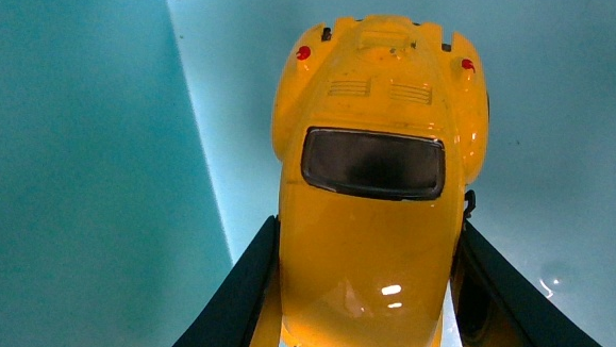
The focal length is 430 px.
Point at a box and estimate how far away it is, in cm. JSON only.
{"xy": [575, 30], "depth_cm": 12.2}
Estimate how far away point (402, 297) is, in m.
0.08
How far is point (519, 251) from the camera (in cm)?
13.0
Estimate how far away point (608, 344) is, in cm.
12.6
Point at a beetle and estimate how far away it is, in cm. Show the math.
Position in the image: (370, 187)
Endpoints: (281, 178), (463, 208)
Span in the image = sqrt((463 - 281)^2 + (208 - 178)^2) = 184 px
True span ≈ 3.5 cm
Distance = focal length * true span / span in the image = 430 * 3.5 / 184 = 8.2 cm
